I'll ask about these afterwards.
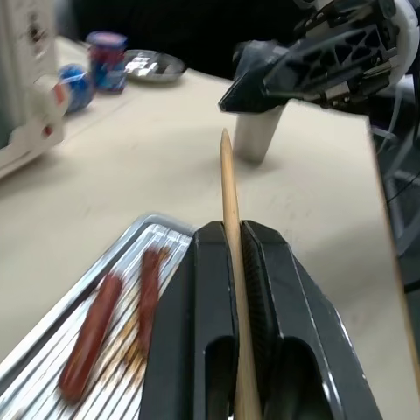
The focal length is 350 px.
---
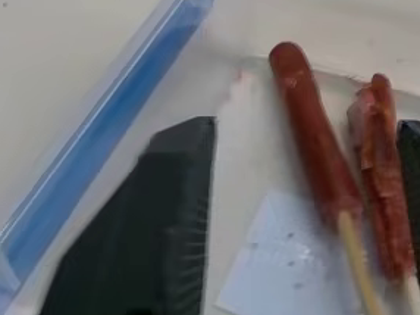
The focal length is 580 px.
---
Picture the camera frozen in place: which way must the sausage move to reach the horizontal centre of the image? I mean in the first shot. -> right
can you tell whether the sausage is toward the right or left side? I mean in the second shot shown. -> right
